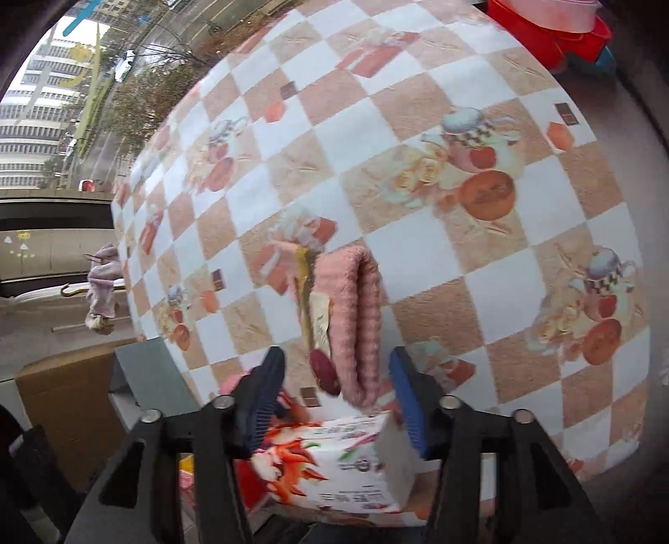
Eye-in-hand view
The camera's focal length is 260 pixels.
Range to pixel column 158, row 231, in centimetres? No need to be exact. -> 35
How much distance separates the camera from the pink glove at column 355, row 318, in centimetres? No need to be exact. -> 13
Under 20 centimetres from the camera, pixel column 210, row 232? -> no
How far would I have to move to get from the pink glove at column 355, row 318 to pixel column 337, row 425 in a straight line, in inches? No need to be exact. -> 6
